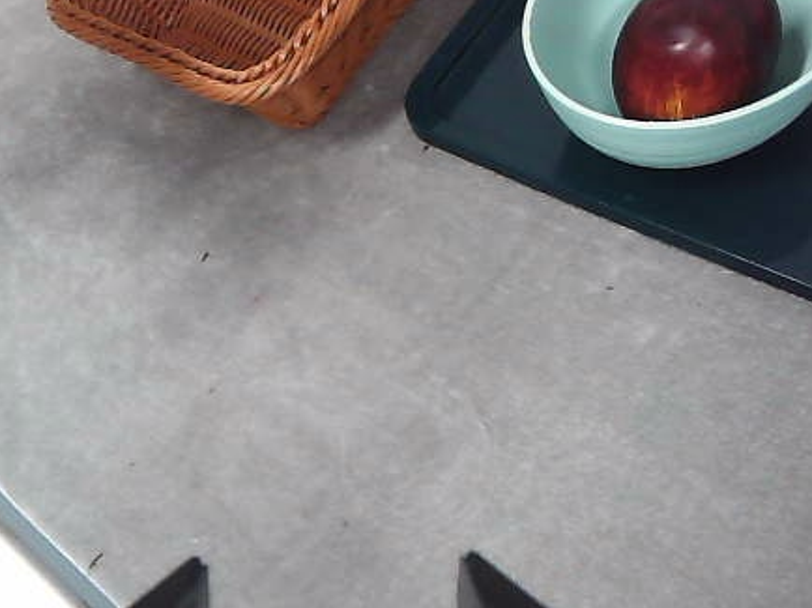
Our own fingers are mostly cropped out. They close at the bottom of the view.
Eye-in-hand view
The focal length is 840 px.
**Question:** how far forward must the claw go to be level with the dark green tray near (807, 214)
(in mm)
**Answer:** 219

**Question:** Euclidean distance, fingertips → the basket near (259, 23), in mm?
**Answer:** 419

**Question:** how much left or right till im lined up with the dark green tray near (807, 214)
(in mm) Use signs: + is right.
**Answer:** 181

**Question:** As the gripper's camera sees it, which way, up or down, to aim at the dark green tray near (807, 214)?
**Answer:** up

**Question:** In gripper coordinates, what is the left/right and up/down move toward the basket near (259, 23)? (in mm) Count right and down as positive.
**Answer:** -39, -88

